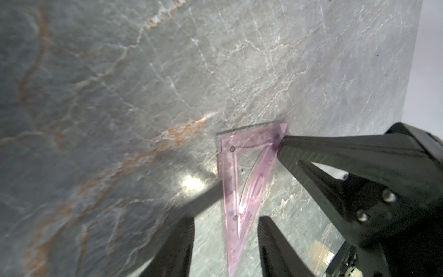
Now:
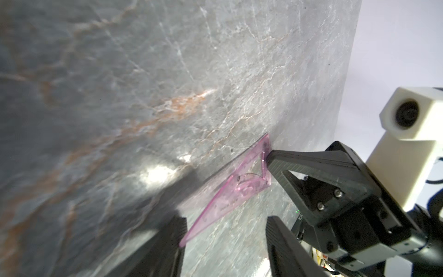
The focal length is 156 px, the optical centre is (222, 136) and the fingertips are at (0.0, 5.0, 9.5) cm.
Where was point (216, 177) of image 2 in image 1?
[224, 199]
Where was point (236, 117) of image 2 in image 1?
[246, 136]
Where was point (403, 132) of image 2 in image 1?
out of view
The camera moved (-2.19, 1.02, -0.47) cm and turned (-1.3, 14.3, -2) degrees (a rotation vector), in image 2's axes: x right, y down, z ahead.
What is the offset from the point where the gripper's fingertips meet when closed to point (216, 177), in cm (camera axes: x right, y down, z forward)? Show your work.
In image 1: (224, 199)
Lens distortion: small
Corrected for the turn = (224, 199) rotated by (1.3, -14.3, 2) degrees = (182, 196)
Parallax in x = 182 - 216 = -34 px
Pixels from centre = 182 - 222 = -40 px
Depth = (focal length * move right - pixels from centre * move ahead) / parallax = (156 * (-2.19) - (-40) * (-0.47)) / (-34) = (-341.64 - 18.8) / (-34) = -360.44 / (-34) = 10.6 cm
Right of the camera: about -0.4 cm
Down from the camera: about 2.6 cm
From the fingertips = (right, down, depth) - fingertips = (-0.4, 2.6, 10.6) - (0.0, 5.0, 9.5) = (-0.4, -2.4, 1.1) cm
Between the fingers? no
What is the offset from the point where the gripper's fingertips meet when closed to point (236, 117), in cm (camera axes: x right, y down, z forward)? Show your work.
In image 1: (246, 136)
Lens distortion: small
Corrected for the turn = (246, 136) rotated by (1.3, -14.3, 2) degrees = (207, 133)
Parallax in x = 207 - 236 = -29 px
Pixels from centre = 207 - 222 = -15 px
Depth = (focal length * move right - pixels from centre * move ahead) / parallax = (156 * (-2.19) - (-15) * (-0.47)) / (-29) = (-341.64 - 7.05) / (-29) = -348.69 / (-29) = 12.0 cm
Right of the camera = (x - centre x) * depth / focal length = (236 - 222) * 12.0 / 156 = 1.1 cm
Down from the camera = (y - centre y) * depth / focal length = (117 - 136) * 12.0 / 156 = -1.5 cm
From the fingertips = (right, down, depth) - fingertips = (1.1, -1.5, 12.0) - (0.0, 5.0, 9.5) = (1.1, -6.5, 2.5) cm
Between the fingers? no
